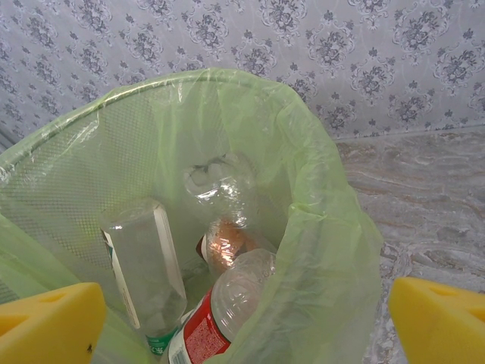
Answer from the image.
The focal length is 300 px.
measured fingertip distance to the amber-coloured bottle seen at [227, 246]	0.248 m
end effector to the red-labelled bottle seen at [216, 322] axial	0.066 m
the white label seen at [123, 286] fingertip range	0.248 m
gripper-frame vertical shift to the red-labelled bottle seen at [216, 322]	0.093 m down
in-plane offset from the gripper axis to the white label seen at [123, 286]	0.122 m left / 0.150 m down
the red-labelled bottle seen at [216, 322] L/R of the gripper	left
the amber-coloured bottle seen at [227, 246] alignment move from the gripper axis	0.018 m left / 0.139 m down
